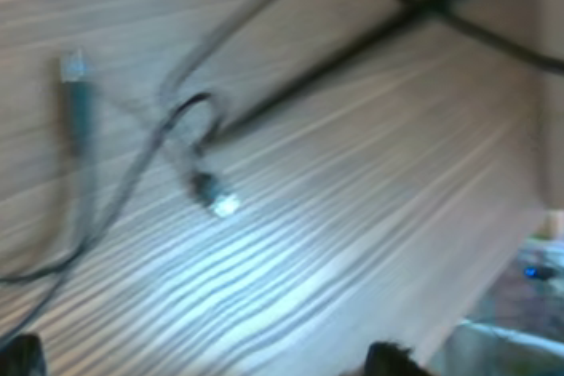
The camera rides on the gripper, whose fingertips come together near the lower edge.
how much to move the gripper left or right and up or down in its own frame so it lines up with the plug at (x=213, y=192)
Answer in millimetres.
Right by 1 millimetre, down by 72 millimetres.

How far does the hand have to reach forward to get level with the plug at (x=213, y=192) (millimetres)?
Approx. 207 millimetres.

